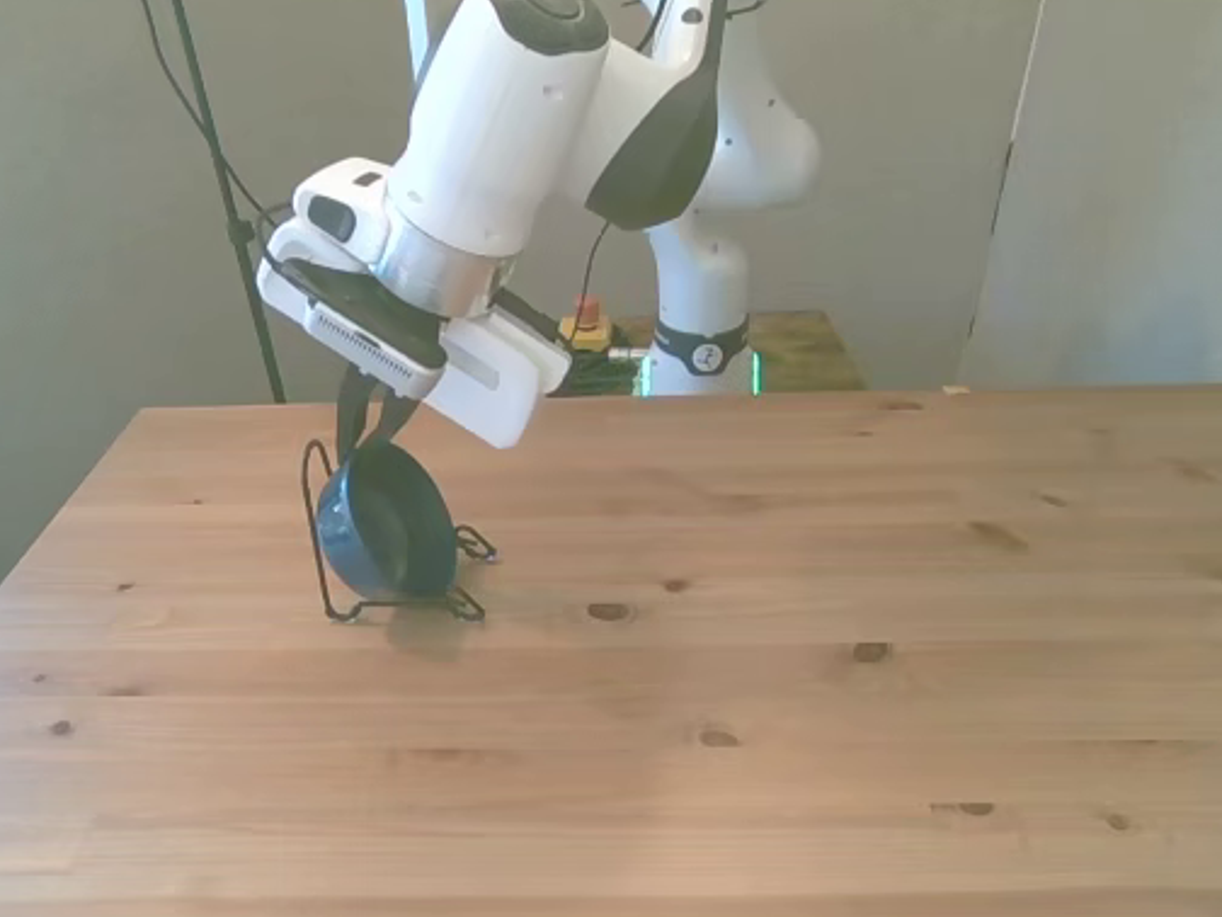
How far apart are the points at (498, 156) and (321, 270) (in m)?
0.162
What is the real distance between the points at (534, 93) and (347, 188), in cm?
14.4
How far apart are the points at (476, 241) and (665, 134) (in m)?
0.132
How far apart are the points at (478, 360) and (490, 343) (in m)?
0.018
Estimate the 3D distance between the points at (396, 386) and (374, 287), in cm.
7.5
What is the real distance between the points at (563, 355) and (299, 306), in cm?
17.5
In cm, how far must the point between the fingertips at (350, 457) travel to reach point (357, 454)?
2.1
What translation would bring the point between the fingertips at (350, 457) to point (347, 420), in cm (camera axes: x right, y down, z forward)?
0.6, -2.5, -3.3
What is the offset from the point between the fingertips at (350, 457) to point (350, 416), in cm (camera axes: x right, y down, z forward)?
0.8, -2.8, -3.6
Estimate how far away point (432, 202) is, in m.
0.511
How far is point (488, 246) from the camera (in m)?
0.526
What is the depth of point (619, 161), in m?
0.560
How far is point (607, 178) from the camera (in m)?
0.568
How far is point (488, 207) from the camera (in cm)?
50.9
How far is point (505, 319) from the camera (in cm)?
57.8
